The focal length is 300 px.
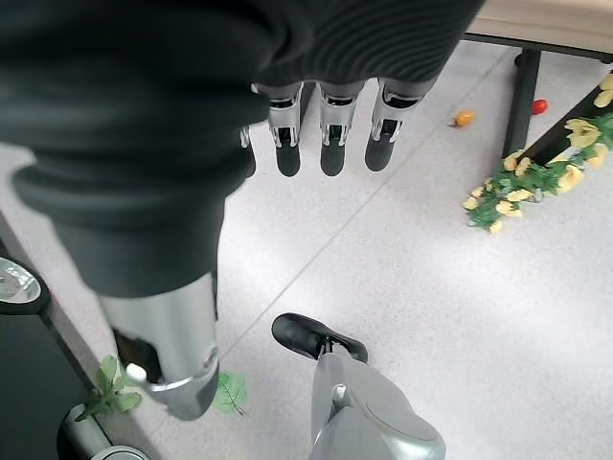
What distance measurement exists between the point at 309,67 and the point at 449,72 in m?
0.760

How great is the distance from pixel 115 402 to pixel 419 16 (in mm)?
771

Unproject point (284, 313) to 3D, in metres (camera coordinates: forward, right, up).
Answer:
(0.615, -0.014, -0.143)

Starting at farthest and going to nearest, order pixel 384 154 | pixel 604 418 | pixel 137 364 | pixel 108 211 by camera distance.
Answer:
pixel 604 418, pixel 384 154, pixel 137 364, pixel 108 211

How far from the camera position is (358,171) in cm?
66.0

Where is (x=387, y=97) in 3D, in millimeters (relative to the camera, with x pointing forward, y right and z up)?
(132, 42, 64)

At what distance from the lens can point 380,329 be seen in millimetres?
581

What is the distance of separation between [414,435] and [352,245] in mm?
400

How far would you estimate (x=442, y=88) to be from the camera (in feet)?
2.183

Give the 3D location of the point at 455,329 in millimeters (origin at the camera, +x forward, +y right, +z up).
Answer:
(560, 303, -158)

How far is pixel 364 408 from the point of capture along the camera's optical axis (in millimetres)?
278

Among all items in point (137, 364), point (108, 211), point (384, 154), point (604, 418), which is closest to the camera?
point (108, 211)

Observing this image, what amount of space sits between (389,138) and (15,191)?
6.12 inches

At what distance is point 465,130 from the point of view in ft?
2.082

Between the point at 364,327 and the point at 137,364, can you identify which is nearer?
the point at 137,364

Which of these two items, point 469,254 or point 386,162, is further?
point 469,254

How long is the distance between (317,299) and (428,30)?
1.853 feet

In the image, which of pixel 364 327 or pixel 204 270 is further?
pixel 364 327

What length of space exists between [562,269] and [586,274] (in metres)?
0.039

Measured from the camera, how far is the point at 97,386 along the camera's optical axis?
63.0cm

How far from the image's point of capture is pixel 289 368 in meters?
0.593

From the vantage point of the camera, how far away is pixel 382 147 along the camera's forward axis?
16.9 cm

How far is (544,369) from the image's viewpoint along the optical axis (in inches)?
20.64
